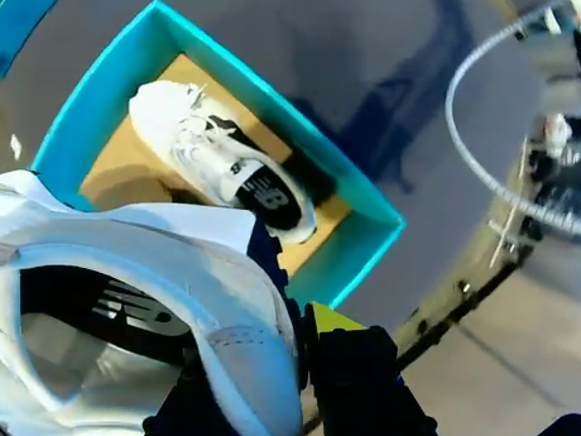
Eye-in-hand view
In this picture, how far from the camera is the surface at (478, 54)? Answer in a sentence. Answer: The camera is separated from the surface at (478, 54) by 37.5 cm.
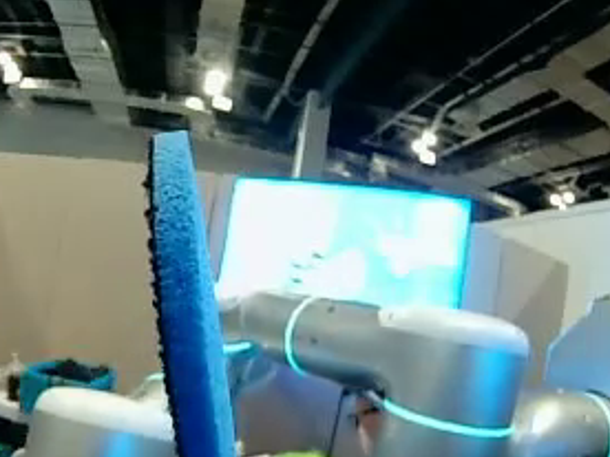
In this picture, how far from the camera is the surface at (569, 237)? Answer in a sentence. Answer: The camera is separated from the surface at (569, 237) by 306.4 cm.
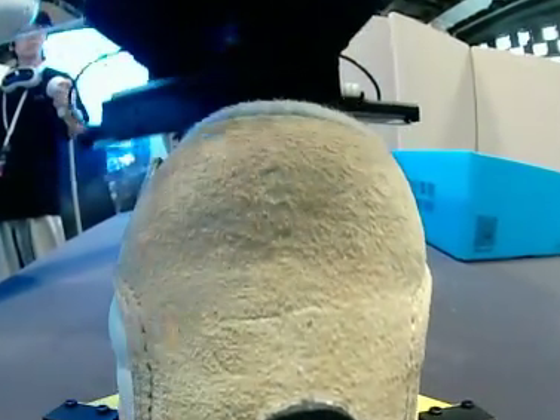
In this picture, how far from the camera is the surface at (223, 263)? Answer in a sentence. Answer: The camera is separated from the surface at (223, 263) by 6.0 cm.
